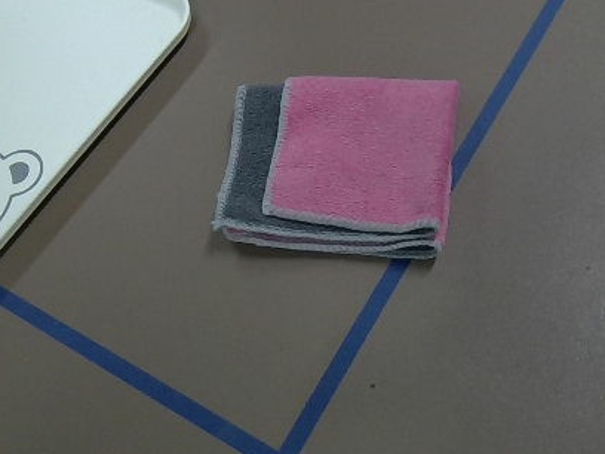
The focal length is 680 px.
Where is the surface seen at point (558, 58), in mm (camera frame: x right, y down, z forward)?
(158, -104, 424)

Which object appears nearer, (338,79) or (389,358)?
(389,358)

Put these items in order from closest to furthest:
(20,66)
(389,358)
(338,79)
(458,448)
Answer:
(458,448), (389,358), (338,79), (20,66)

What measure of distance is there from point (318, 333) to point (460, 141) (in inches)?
5.67

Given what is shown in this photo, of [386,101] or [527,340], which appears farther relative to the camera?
[386,101]

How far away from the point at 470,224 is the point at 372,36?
0.155 m

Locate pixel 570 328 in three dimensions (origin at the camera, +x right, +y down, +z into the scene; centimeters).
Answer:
(13.6, 5.2, 34.3)

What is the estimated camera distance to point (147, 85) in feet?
1.551

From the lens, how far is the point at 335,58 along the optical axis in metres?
0.455

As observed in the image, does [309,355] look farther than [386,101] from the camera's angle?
No

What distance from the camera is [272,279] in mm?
385

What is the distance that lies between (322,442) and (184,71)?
26.8cm

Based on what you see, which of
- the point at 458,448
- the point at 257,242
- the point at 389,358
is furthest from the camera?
the point at 257,242

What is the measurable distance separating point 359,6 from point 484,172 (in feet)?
0.515

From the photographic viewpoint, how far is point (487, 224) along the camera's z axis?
0.378m

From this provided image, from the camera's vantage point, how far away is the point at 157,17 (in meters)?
0.500

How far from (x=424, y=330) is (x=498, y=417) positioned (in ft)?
0.187

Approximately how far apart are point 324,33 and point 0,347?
11.17 inches

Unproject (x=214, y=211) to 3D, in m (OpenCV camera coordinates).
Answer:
(-0.053, -0.009, 0.413)

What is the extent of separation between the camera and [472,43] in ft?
1.446

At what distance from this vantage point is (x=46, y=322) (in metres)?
0.396

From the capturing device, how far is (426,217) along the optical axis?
362 mm

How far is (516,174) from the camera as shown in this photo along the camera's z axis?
391mm
